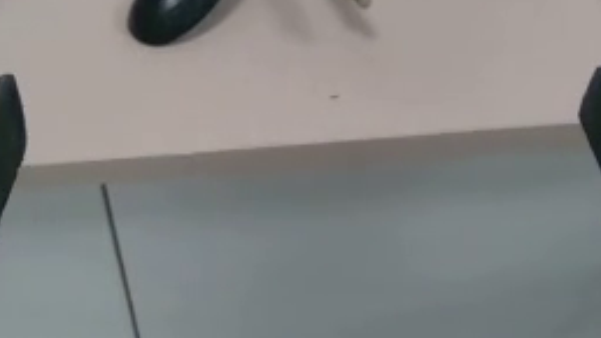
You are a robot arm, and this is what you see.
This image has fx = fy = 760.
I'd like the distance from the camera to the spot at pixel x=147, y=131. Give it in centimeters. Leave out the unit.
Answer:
32.9
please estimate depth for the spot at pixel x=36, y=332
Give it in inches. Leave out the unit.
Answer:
18.7
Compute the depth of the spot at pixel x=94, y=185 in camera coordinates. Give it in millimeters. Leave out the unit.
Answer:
325
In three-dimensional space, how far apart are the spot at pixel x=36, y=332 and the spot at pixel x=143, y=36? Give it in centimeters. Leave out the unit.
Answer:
22.1
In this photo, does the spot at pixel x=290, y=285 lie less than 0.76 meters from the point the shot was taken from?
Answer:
Yes.
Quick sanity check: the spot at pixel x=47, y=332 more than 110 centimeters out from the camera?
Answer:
No.
